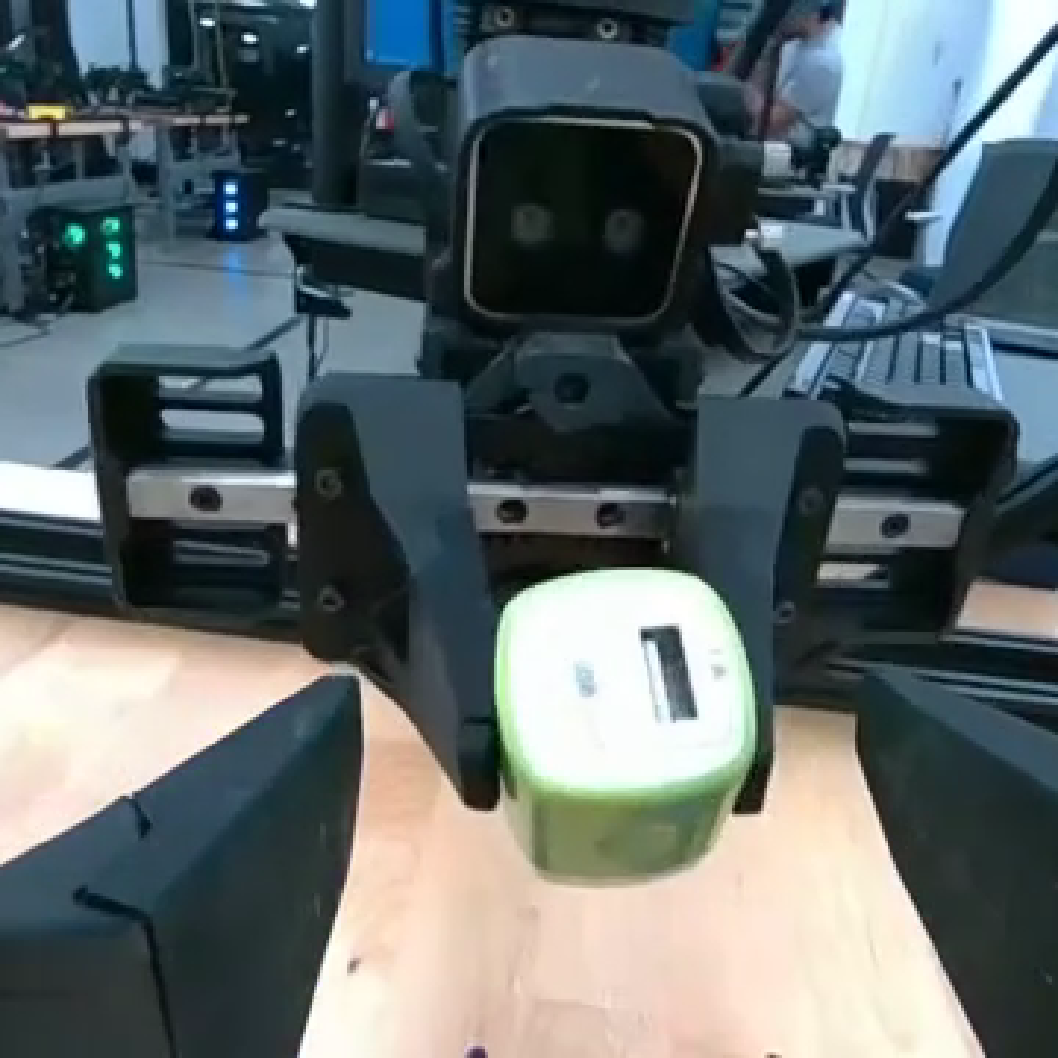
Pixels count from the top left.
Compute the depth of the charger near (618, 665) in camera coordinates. About 4.3 in.
